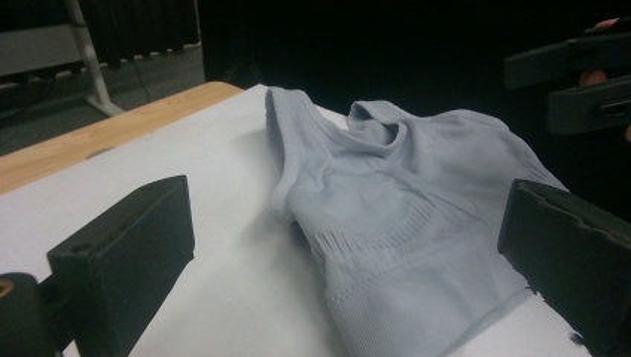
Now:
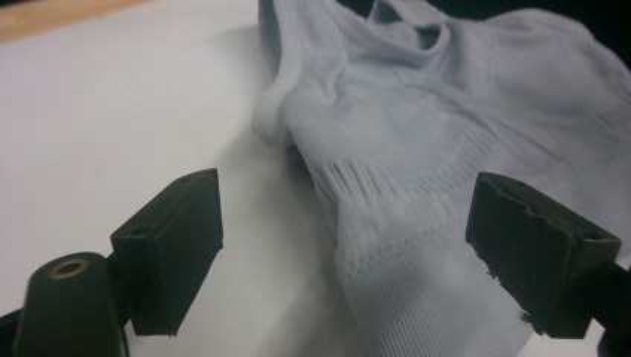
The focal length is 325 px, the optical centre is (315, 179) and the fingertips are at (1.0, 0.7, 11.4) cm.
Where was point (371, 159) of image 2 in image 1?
[345, 229]
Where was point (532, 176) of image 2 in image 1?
[458, 233]
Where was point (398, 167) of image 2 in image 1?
[364, 232]
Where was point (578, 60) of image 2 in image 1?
[498, 144]
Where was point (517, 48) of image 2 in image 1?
[454, 138]
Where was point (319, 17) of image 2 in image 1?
[309, 129]
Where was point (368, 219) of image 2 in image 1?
[344, 267]
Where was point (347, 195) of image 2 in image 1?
[330, 253]
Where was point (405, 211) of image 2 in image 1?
[367, 260]
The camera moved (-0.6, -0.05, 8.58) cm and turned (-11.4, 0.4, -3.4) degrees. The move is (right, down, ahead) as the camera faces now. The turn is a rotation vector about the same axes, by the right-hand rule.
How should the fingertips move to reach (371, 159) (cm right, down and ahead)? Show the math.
Same point in image 1: (345, 229)
Lens distortion: small
Corrected for the turn = (345, 229) rotated by (11.4, -0.4, 3.4) degrees = (341, 166)
Shift in x = 341 - 371 = -30 px
Pixels from centre = 341 - 315 = 26 px
Depth = (focal length * move right - pixels from centre * move ahead) / shift = (325 * (-0.6) - 26 * 8.58) / (-30) = (-195 - 223.08) / (-30) = -418.08 / (-30) = 13.9 cm
Right of the camera = (x - centre x) * depth / focal length = (371 - 315) * 13.9 / 325 = 2.4 cm
Down from the camera = (y - centre y) * depth / focal length = (159 - 179) * 13.9 / 325 = -0.9 cm
Offset = (right, down, depth) - fingertips = (2.4, -0.9, 13.9) - (1.0, 0.7, 11.4) = (1.4, -1.6, 2.5) cm
Between the fingers? no
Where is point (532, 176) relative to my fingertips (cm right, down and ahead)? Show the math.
Same point in image 1: (458, 233)
Lens distortion: small
Corrected for the turn = (458, 233) rotated by (11.4, -0.4, 3.4) degrees = (452, 176)
Shift in x = 452 - 532 = -80 px
Pixels from centre = 452 - 315 = 137 px
Depth = (focal length * move right - pixels from centre * move ahead) / shift = (325 * (-0.6) - 137 * 8.58) / (-80) = (-195 - 1175.46) / (-80) = -1370.46 / (-80) = 17.1 cm
Right of the camera = (x - centre x) * depth / focal length = (532 - 315) * 17.1 / 325 = 11.4 cm
Down from the camera = (y - centre y) * depth / focal length = (176 - 179) * 17.1 / 325 = -0.2 cm
Offset = (right, down, depth) - fingertips = (11.4, -0.2, 17.1) - (1.0, 0.7, 11.4) = (10.4, -0.9, 5.7) cm
Between the fingers? no
